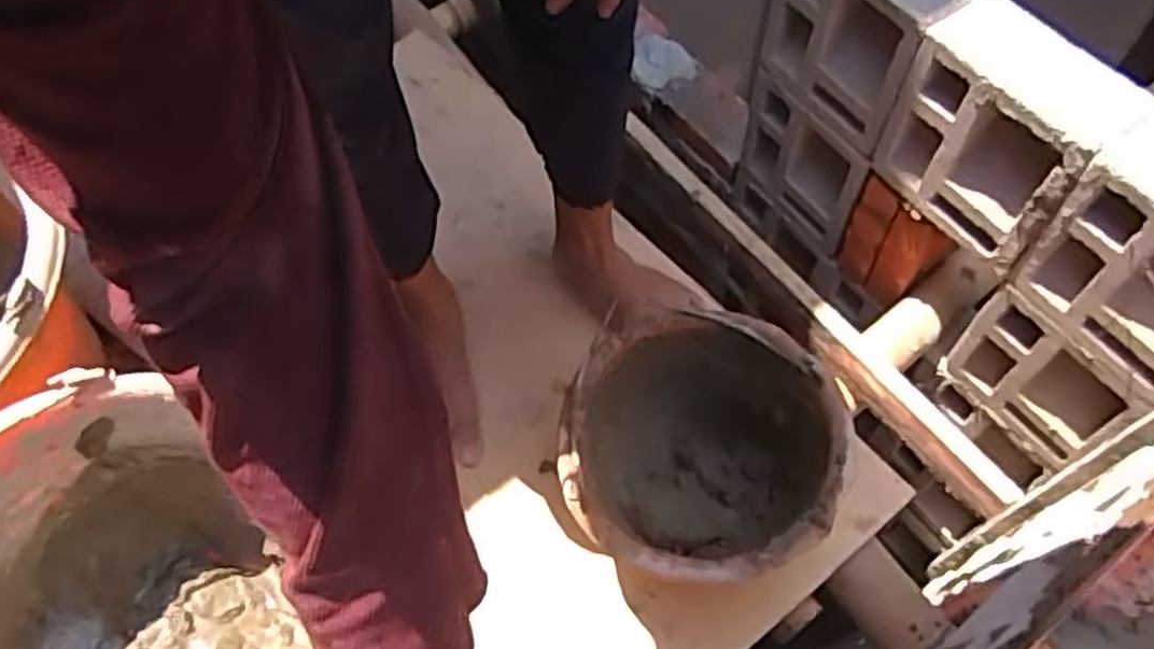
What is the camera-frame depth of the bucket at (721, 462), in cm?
79.7
